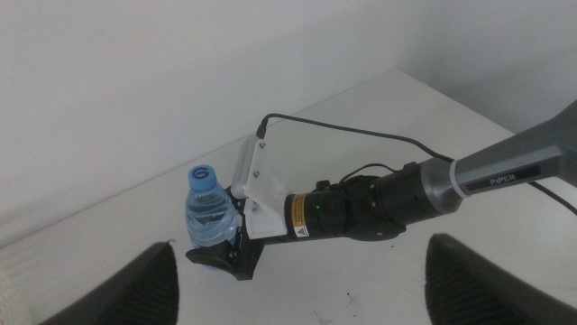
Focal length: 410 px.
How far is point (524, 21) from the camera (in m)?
0.79
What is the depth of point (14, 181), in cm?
56.2
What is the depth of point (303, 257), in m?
0.57
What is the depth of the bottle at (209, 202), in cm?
48.9
